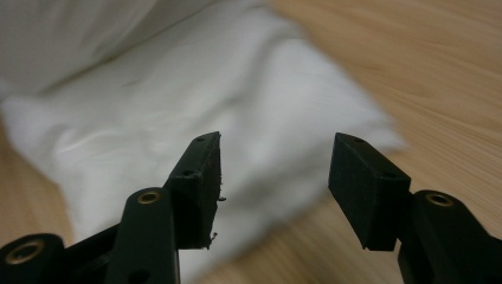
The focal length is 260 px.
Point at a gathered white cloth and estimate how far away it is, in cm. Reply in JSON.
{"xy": [133, 75], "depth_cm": 25.0}
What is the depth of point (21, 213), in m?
0.179
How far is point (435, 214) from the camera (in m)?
0.062
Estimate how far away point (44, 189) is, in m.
0.188
